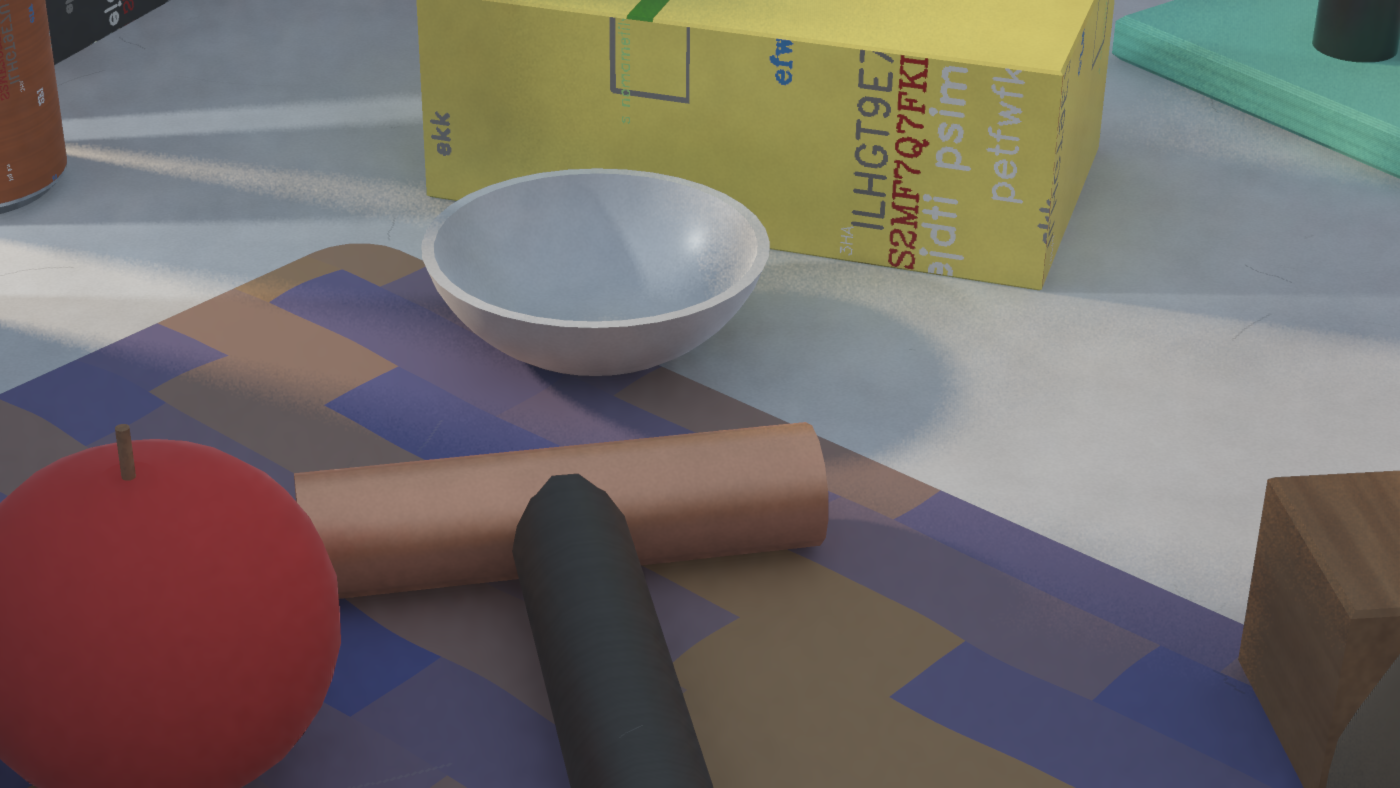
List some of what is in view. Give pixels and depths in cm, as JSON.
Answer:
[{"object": "bowl", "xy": [595, 267], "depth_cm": 60.7}]

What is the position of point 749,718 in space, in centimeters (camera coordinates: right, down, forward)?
(1.0, 6.4, 45.8)

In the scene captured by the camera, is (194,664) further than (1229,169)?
No

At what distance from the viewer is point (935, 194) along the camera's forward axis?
608mm

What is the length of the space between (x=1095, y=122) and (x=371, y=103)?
0.218m

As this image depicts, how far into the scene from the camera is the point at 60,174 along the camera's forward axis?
0.655 metres

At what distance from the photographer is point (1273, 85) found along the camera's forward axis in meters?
0.700

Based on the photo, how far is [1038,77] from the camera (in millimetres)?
584

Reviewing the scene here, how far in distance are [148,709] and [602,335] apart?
0.174 meters

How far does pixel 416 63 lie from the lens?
2.427 ft

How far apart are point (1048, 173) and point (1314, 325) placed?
0.079m

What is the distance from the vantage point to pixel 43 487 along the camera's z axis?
0.413 meters

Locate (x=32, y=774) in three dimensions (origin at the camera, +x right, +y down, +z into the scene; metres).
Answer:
(-0.117, 0.067, 0.409)

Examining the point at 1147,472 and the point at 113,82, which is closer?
the point at 1147,472

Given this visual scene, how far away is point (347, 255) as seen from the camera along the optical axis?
2.048 feet

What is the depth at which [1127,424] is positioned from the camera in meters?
0.556

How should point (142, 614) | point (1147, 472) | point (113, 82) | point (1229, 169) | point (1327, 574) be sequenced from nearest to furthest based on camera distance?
point (142, 614) < point (1327, 574) < point (1147, 472) < point (1229, 169) < point (113, 82)

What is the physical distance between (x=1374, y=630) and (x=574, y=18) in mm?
289
